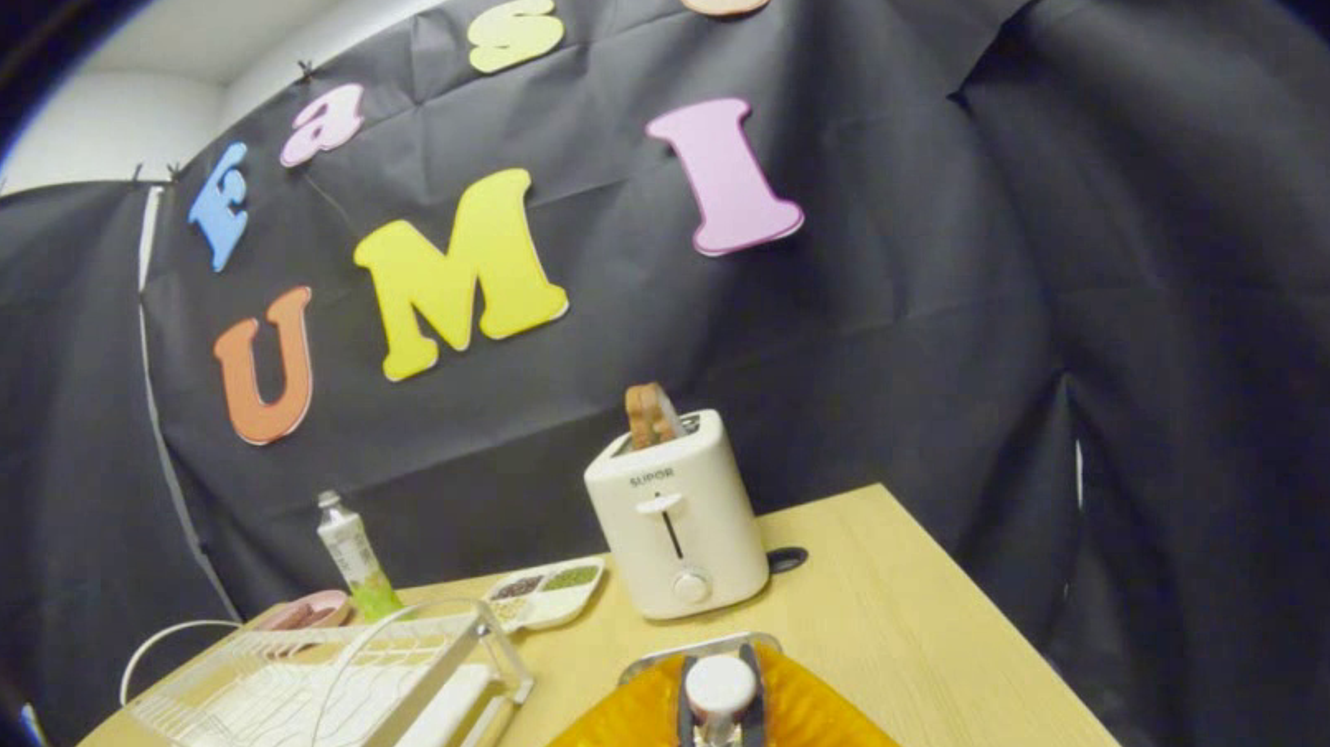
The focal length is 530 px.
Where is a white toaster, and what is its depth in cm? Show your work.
Position in the image: (667, 488)
Edge pixels: (608, 542), (747, 496)
Apparent span = √((747 − 608)² + (542 − 496)²) = 146 px
Physical span ≈ 12.5 cm
Depth = focal length × physical span / apparent span = 530 × 12.5 / 146 = 45.4 cm
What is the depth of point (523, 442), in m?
0.775
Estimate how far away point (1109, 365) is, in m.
0.589
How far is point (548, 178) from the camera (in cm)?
72.6
